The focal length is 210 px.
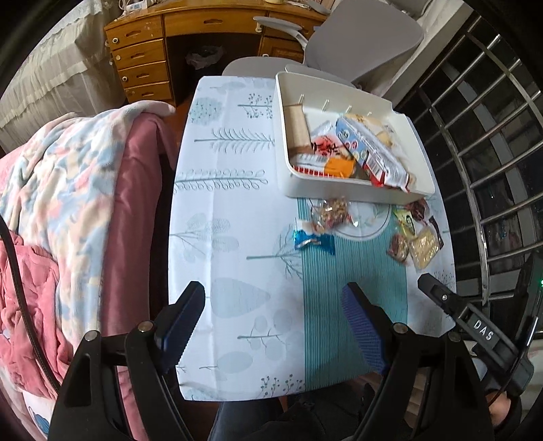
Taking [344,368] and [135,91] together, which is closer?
[344,368]

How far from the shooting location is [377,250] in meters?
0.360

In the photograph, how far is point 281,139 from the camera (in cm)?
29.2

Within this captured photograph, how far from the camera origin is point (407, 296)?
0.349 metres

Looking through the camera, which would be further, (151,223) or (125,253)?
(151,223)

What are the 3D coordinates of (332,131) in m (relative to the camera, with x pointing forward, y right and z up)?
(0.348, 0.117, 0.184)

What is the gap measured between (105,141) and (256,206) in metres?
0.445

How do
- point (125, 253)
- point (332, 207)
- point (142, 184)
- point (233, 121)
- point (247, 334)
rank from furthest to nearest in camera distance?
point (142, 184)
point (125, 253)
point (233, 121)
point (332, 207)
point (247, 334)

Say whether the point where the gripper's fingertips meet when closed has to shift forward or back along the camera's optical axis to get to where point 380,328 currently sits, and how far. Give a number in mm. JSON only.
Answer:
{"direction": "back", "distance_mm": 56}

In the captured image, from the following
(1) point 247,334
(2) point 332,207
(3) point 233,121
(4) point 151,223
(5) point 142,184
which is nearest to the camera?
(1) point 247,334

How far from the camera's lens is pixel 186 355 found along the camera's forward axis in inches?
10.06

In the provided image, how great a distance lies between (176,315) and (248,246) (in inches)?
9.30

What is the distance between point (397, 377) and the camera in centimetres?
4.9

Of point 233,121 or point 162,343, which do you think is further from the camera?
point 233,121

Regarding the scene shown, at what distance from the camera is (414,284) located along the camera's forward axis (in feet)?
1.183

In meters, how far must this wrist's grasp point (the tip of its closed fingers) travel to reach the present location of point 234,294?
0.182

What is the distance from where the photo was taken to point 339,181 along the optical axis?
0.915 feet

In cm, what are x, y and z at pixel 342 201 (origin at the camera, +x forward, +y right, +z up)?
(33.8, 12.2, 4.9)

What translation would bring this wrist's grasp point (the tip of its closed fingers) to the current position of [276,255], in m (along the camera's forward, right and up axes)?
(0.191, 0.010, -0.004)

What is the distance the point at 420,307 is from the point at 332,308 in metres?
0.236

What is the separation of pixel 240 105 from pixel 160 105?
1.147ft

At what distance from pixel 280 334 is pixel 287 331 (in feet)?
0.040

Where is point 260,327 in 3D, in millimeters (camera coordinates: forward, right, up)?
(288, -15, -146)

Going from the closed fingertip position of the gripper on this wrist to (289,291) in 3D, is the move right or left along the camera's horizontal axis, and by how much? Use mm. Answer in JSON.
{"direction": "right", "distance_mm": 29}

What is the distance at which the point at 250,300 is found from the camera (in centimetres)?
29.7

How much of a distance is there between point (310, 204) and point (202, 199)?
0.182m

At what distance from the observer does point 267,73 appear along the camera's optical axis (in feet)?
2.345
